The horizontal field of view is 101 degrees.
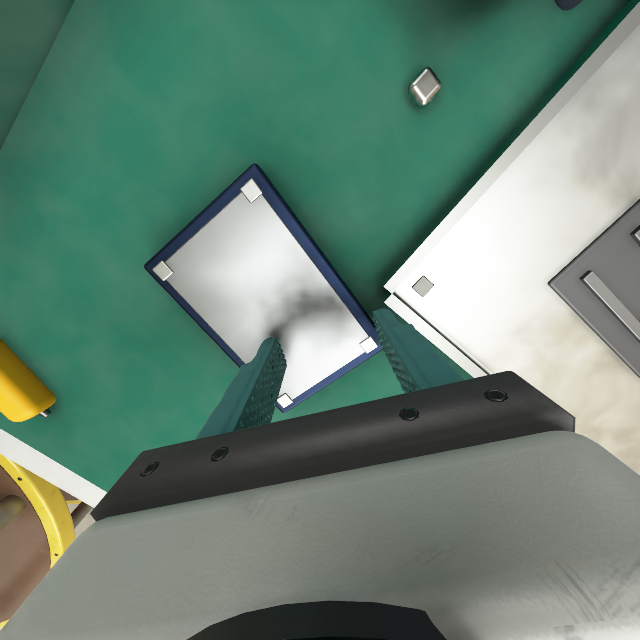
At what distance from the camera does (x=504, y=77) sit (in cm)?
15.3

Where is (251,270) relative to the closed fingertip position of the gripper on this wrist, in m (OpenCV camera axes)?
(-0.050, -0.045, -0.016)

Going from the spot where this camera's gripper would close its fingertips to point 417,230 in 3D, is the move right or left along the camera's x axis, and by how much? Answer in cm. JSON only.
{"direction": "right", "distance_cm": 6.2}

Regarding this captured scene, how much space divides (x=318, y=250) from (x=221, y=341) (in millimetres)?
94

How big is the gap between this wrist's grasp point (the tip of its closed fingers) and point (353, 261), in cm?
5.8

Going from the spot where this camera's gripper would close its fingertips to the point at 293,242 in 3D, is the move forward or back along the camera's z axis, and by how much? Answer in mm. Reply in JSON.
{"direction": "back", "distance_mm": 22}

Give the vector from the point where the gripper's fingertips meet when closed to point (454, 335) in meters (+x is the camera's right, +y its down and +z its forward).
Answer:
(0.099, -0.001, 0.017)

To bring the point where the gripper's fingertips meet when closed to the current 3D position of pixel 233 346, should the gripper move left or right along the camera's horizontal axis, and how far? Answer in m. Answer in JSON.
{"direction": "left", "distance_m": 0.068}

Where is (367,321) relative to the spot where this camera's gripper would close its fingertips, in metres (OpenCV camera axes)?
(0.027, -0.012, -0.004)

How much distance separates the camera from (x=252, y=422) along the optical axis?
0.113 metres

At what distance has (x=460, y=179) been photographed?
0.170 metres

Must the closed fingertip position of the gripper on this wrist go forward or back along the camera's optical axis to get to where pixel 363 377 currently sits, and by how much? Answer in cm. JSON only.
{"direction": "forward", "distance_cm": 3.2}

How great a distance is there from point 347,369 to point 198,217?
0.466ft

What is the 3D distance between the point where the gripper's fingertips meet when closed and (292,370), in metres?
0.036

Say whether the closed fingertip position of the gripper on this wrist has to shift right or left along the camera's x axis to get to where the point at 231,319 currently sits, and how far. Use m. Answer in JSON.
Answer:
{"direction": "left", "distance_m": 0.067}

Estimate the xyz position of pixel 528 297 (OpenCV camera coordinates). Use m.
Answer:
(0.154, -0.017, 0.192)

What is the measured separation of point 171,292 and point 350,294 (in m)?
0.121

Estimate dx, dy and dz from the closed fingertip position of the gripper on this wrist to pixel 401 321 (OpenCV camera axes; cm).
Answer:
(5.7, -1.2, 1.6)

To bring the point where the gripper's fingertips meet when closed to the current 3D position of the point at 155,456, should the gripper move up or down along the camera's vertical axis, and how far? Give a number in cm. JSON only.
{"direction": "down", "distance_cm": 2.6}

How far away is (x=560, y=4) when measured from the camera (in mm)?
141
